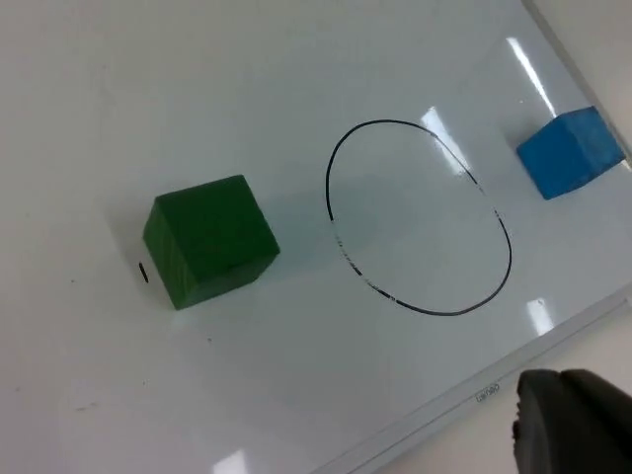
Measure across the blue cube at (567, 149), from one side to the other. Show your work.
Physical span ≈ 5.6 cm
Edges: (549, 121), (588, 182)
Apparent span = √((588 − 549)² + (182 − 121)²) = 72 px
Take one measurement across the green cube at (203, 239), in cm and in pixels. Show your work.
Physical span ≈ 6.7 cm
Edges: (154, 262), (262, 213)
Apparent span = √((262 − 154)² + (262 − 213)²) = 119 px
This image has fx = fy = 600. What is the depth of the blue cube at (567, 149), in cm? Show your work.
Depth = focal length × physical span / apparent span = 600 × 5.6 / 72 = 46.7 cm
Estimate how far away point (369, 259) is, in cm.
40.3
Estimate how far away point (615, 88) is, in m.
0.625
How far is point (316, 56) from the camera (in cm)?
46.5
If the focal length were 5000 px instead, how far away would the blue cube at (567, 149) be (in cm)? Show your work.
Depth = focal length × physical span / apparent span = 5000 × 5.6 / 72 = 388.9 cm
